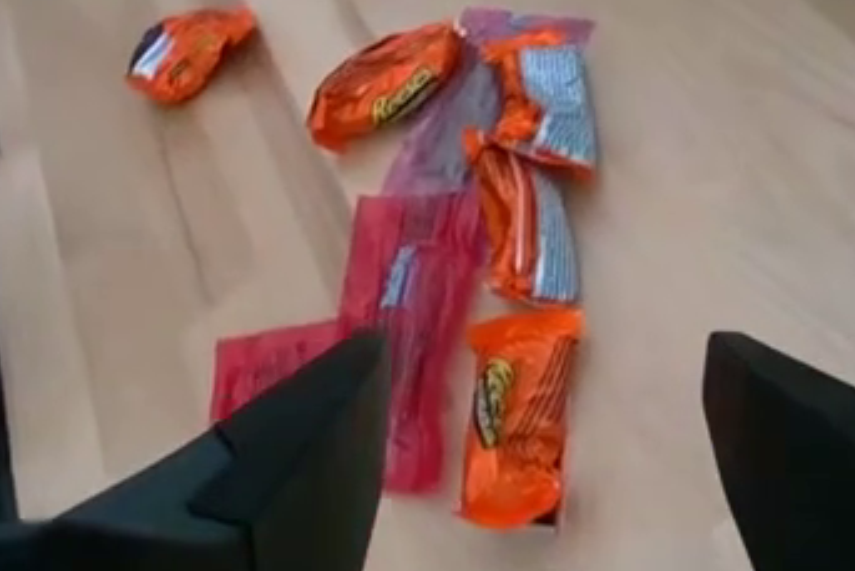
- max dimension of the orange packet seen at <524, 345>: 70 millimetres
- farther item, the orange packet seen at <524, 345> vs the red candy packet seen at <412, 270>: The red candy packet
